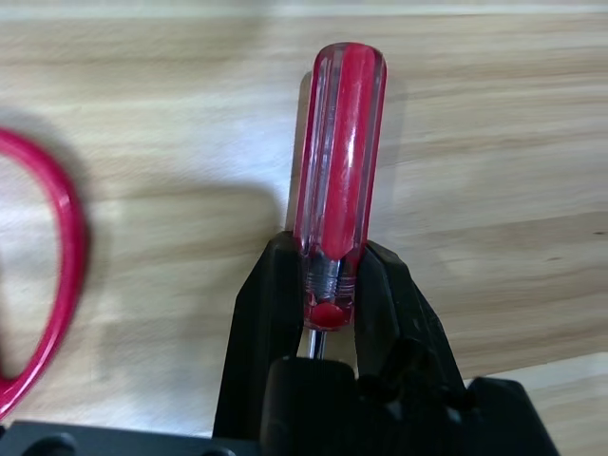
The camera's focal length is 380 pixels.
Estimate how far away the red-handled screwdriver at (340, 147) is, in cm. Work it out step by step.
Actual span ≈ 8.0 cm
Endpoints: (318, 333), (353, 43)
Apparent span = √((353 − 318)² + (333 − 43)²) = 292 px
Distance = focal length × actual span ÷ apparent span = 380 × 8.0 ÷ 292 = 10.4 cm
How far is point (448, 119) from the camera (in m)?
0.122
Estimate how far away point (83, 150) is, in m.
0.113
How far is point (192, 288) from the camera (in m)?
0.115
